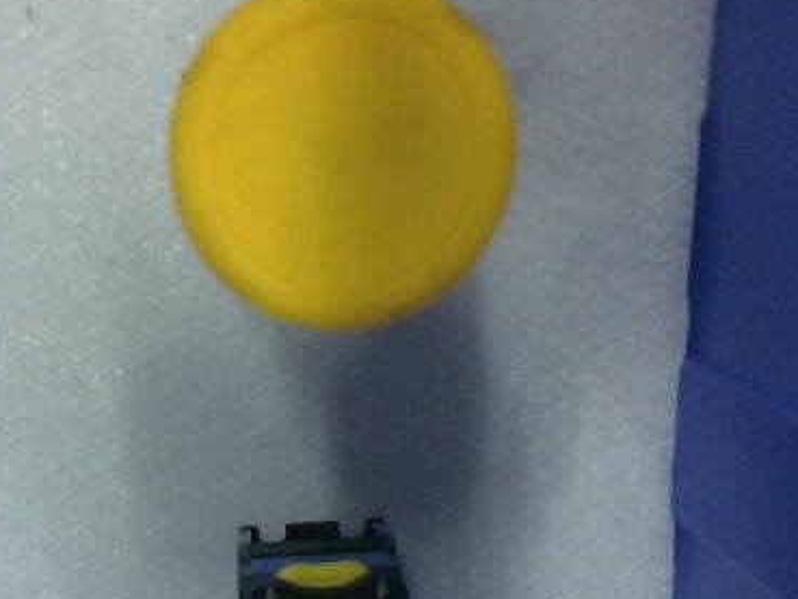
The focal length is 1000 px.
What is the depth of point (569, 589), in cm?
21.0
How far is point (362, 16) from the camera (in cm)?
10.9
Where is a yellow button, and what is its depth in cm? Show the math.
Pixel: (344, 148)
Edge pixels: (217, 274), (468, 23)
Size in the image = sqrt((468 - 217)^2 + (274 - 23)^2) = 355 px
Physical size: about 3.9 cm
Depth = focal length * physical size / size in the image = 1000 * 3.9 / 355 = 11.0 cm
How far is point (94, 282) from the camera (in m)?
0.194
